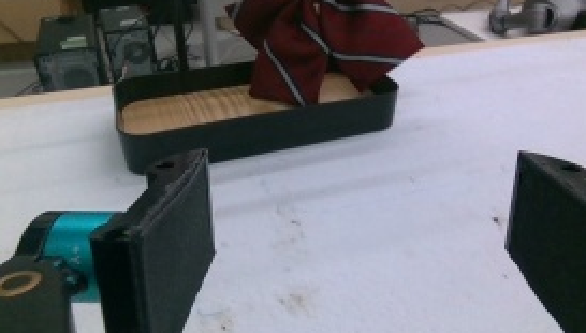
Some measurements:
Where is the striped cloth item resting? It is resting in the black-rimmed tray with the wood-look bottom.
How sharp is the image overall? Slightly soft and grainy
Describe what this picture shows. A robot gripper's two black fingers are open over a white tabletop, with a dark red striped tie partly in a black-rimmed tray beyond them and some equipment in the background.
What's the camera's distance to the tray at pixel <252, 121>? 12.0 inches
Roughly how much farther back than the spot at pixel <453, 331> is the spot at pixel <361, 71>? 6.0 inches
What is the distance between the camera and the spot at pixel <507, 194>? 11.2 inches
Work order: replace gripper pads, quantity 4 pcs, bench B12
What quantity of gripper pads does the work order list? 4 pcs
